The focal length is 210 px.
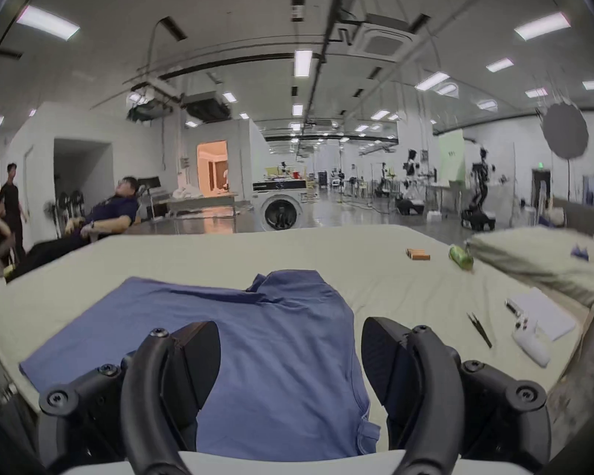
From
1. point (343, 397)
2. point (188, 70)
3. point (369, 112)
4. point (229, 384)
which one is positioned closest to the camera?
point (343, 397)

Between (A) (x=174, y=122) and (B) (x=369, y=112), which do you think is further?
(B) (x=369, y=112)

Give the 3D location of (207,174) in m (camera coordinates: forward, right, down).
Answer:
(7.070, -3.301, -2.297)

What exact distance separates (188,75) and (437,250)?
8.40 meters

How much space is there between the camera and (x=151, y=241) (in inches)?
40.17

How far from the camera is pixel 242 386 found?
26.0 cm

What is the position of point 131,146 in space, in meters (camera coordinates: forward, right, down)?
(4.460, -4.828, -2.589)

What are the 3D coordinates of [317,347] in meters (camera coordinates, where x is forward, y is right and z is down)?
(0.320, 0.035, 0.185)

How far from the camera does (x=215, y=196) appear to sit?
2.14 metres

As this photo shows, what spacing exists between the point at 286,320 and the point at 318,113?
961.8 centimetres

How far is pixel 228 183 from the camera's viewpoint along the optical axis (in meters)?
6.86

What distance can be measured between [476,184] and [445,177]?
4.812ft

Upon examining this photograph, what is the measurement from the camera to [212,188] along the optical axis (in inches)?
284.76

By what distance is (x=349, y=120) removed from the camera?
793.2cm

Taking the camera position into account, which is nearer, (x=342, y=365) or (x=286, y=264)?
(x=342, y=365)

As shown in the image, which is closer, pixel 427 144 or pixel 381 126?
pixel 427 144

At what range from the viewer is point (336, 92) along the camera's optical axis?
7584 millimetres

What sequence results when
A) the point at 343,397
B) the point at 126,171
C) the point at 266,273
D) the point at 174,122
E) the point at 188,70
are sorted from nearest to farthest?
1. the point at 343,397
2. the point at 266,273
3. the point at 188,70
4. the point at 126,171
5. the point at 174,122

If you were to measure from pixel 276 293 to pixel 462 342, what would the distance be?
420 millimetres

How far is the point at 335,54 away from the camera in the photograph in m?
5.19

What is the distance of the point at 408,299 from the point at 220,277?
20.99 inches

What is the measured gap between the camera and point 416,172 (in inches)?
168.05

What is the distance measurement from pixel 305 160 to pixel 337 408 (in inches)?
343.50
